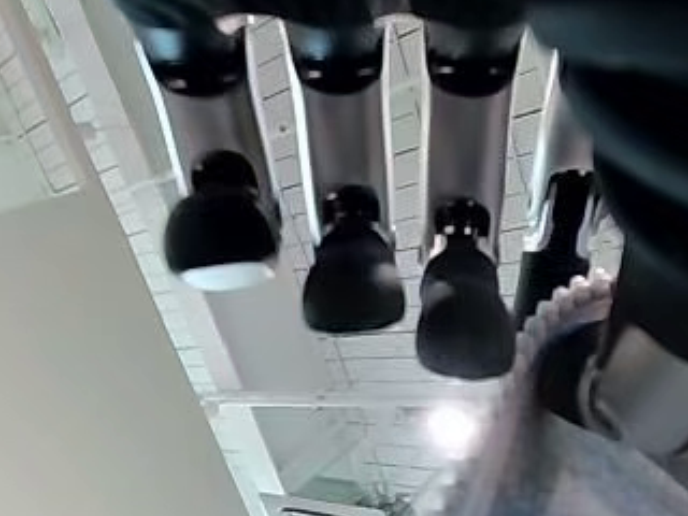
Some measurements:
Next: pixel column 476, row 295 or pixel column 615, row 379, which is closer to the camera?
Pixel column 615, row 379.
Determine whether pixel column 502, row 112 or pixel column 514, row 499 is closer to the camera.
Should be pixel column 514, row 499.
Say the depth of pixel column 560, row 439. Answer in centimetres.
It's about 10.7 cm away.
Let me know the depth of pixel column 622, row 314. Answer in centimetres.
Approximately 8.3 cm.
